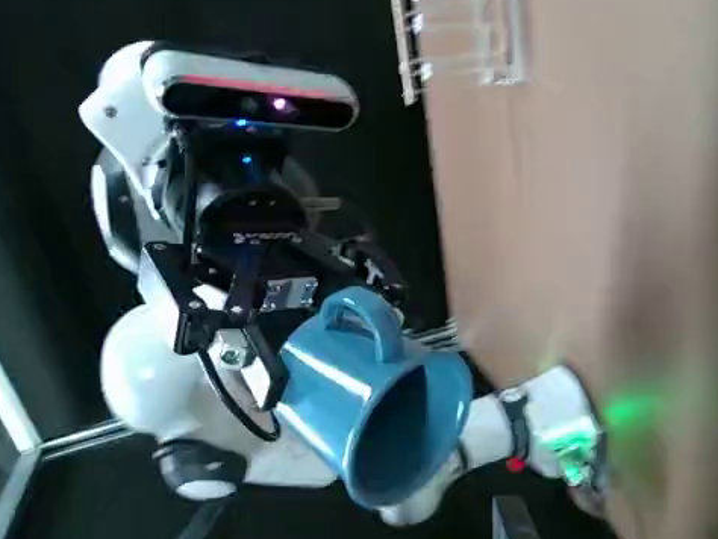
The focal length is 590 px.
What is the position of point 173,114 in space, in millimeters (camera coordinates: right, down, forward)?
(-92, -77, 305)

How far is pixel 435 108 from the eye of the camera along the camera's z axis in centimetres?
129.6

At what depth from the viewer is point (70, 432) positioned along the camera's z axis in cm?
148.0

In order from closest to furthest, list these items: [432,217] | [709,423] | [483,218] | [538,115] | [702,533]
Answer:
[709,423] → [702,533] → [538,115] → [483,218] → [432,217]

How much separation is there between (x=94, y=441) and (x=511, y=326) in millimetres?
971

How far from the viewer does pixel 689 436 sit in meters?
0.69

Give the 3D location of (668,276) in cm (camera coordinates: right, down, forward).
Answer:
(36.9, 0.8, 67.4)

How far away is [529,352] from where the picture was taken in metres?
1.11

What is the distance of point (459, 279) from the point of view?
1.41 m

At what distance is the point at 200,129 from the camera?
0.32m

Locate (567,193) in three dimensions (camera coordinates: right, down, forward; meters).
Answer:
(0.306, -0.112, 0.849)

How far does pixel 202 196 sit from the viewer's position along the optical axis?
0.32 metres

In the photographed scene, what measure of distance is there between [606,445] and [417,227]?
831 mm

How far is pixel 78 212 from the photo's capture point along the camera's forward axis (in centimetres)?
137.6

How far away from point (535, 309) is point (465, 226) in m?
0.31

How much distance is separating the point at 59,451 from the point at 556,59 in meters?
1.29

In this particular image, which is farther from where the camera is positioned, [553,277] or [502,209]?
[502,209]

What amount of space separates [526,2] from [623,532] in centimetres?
83.7

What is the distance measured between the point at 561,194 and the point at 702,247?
0.28 metres

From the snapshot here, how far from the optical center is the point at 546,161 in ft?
2.91

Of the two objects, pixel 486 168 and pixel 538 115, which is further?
pixel 486 168

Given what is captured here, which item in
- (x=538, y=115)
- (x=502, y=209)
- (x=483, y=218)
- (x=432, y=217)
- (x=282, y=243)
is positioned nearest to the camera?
(x=282, y=243)

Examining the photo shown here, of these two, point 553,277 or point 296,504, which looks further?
point 296,504
